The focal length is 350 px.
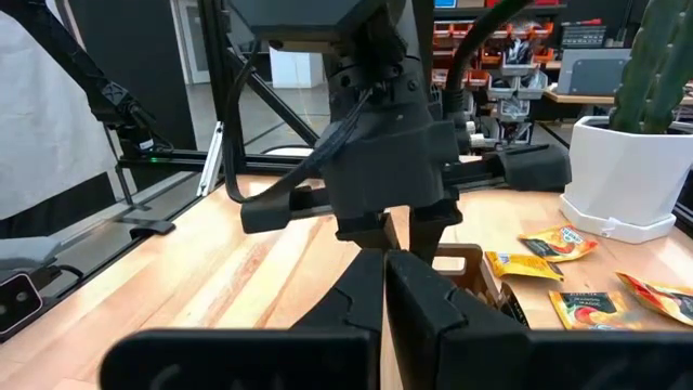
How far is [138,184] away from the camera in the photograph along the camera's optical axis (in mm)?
2596

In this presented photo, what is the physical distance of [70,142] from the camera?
6.724 feet

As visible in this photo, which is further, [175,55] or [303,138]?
[175,55]

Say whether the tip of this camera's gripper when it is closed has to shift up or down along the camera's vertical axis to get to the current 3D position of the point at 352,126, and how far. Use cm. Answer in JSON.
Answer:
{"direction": "up", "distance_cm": 5.4}

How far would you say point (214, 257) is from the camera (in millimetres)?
441

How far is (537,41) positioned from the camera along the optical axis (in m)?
1.83

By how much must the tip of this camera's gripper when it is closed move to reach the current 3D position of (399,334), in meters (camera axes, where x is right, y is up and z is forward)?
(0.002, -0.015, -0.025)

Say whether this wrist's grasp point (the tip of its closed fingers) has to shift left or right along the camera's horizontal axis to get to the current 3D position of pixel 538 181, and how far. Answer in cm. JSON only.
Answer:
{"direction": "right", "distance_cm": 8.6}

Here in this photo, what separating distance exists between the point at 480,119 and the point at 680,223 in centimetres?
185.3

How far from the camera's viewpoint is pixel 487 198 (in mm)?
576

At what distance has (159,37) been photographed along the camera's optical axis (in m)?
2.57

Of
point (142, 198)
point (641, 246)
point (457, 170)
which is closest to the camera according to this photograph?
point (457, 170)

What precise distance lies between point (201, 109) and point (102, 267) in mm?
3478

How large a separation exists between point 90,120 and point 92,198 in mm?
492

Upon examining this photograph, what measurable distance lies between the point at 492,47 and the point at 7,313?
7.233ft

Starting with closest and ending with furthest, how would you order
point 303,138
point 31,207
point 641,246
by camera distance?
point 641,246
point 303,138
point 31,207

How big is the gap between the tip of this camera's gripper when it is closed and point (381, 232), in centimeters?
8.3

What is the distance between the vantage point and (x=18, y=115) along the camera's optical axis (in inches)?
70.19

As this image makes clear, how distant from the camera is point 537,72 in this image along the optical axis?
1.93 m

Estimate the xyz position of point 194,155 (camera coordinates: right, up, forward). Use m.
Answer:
(-0.334, 0.091, 0.753)

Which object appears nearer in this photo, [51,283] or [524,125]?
[51,283]

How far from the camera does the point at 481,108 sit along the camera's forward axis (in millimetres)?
2169

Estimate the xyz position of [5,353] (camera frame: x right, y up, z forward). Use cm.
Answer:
(-30.3, -13.8, 30.5)

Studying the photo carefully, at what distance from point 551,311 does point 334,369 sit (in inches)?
14.83

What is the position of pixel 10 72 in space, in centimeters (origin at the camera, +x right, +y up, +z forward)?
(-171.7, 63.6, 175.0)

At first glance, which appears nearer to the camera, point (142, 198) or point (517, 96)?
point (517, 96)

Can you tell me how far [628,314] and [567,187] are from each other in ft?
0.73
